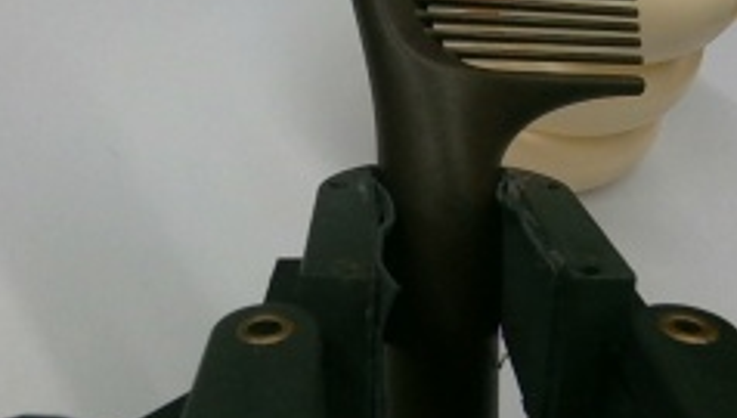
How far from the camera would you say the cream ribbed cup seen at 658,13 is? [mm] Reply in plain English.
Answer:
The cream ribbed cup seen at 658,13 is at a depth of 184 millimetres.
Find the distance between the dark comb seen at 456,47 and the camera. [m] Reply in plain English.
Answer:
The dark comb seen at 456,47 sits 0.093 metres from the camera.
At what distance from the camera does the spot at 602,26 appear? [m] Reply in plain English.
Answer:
The spot at 602,26 lies at roughly 0.099 metres from the camera.
